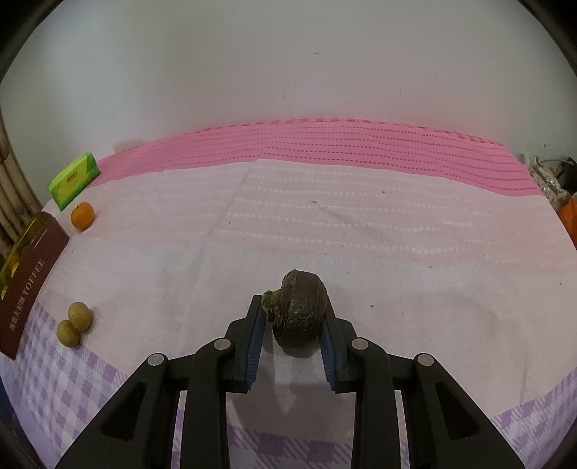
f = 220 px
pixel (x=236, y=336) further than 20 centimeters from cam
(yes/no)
No.
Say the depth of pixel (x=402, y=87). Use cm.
25.8 centimeters, roughly.
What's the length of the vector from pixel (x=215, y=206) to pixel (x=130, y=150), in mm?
About 405 millimeters.
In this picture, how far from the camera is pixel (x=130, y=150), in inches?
Somewhere near 15.4 inches.
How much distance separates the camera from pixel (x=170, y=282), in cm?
14.7 centimeters or so.
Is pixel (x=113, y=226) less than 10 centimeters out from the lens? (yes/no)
No.
